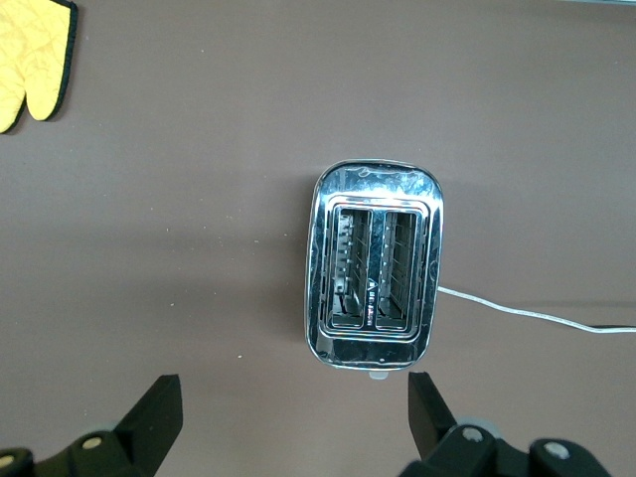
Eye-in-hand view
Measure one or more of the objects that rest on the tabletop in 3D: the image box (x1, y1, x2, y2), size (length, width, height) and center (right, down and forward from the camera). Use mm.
silver metal toaster: [305, 159, 443, 372], [243, 152, 181], [64, 26, 533] mm

